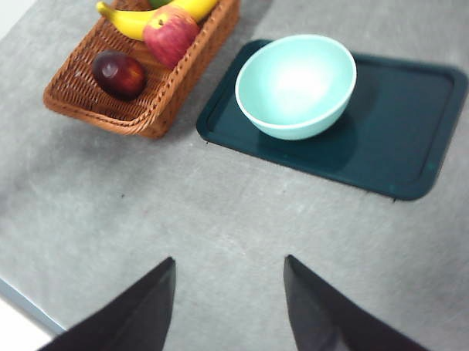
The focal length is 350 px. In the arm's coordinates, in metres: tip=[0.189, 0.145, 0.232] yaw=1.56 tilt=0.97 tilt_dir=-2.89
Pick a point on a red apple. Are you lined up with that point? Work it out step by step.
Red apple: pixel (169, 36)
Where the gripper would land, going straight down: (313, 345)
Error right in the image ≈ -0.121 m
Error up in the image ≈ 0.340 m
Image right, in the arm's axes = (cos(yaw), sin(yaw)) = (cos(1.56), sin(1.56)) = (0.011, 1.000)
Image up, in the arm's axes = (-sin(yaw), cos(yaw)) = (-1.000, 0.011)
Move = error right × image right + error up × image up = -0.121 × (0.011, 1.000) + 0.340 × (-1.000, 0.011) = (-0.341, -0.117) m
Goal = tip + move = (0.189, 0.145) + (-0.341, -0.117) = (-0.152, 0.028) m
Length of the move = √((-0.341)² + (-0.117)²) = 0.361 m
Lined up (within 0.02 m)? 0.361 ≥ 0.02, so no
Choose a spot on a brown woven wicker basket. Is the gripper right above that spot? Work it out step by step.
Brown woven wicker basket: pixel (163, 101)
Where the gripper would land, going straight down: (313, 345)
Error right in the image ≈ -0.126 m
Error up in the image ≈ 0.245 m
Image right, in the arm's axes = (cos(yaw), sin(yaw)) = (cos(1.56), sin(1.56)) = (0.011, 1.000)
Image up, in the arm's axes = (-sin(yaw), cos(yaw)) = (-1.000, 0.011)
Move = error right × image right + error up × image up = -0.126 × (0.011, 1.000) + 0.245 × (-1.000, 0.011) = (-0.246, -0.123) m
Goal = tip + move = (0.189, 0.145) + (-0.246, -0.123) = (-0.057, 0.022) m
Length of the move = √((-0.246)² + (-0.123)²) = 0.275 m
Lined up (within 0.02 m)? 0.275 ≥ 0.02, so no
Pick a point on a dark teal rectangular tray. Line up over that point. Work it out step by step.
Dark teal rectangular tray: pixel (406, 130)
Where the gripper would land, going straight down: (313, 345)
Error right in the image ≈ 0.117 m
Error up in the image ≈ 0.193 m
Image right, in the arm's axes = (cos(yaw), sin(yaw)) = (cos(1.56), sin(1.56)) = (0.011, 1.000)
Image up, in the arm's axes = (-sin(yaw), cos(yaw)) = (-1.000, 0.011)
Move = error right × image right + error up × image up = 0.117 × (0.011, 1.000) + 0.193 × (-1.000, 0.011) = (-0.192, 0.119) m
Goal = tip + move = (0.189, 0.145) + (-0.192, 0.119) = (-0.003, 0.264) m
Length of the move = √((-0.192)² + 0.119²) = 0.226 m
Lined up already (within 0.02 m)? 0.226 ≥ 0.02, so no
